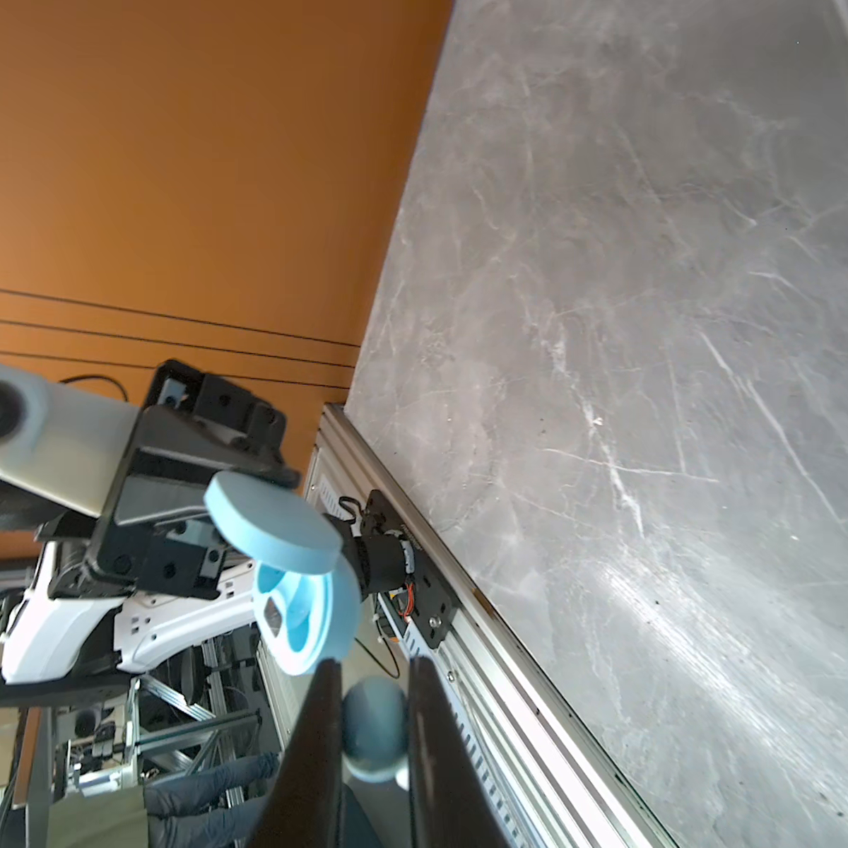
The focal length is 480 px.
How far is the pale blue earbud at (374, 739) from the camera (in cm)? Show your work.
Real size ≈ 1.9 cm
Opposite edges: (374, 675), (374, 782)
Apparent size = 782 - 675 = 107 px
Depth = focal length · real size / apparent size = 480 · 1.9 / 107 = 8.5 cm
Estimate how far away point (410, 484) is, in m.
0.587
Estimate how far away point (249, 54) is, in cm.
55.6
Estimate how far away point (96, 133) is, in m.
0.527
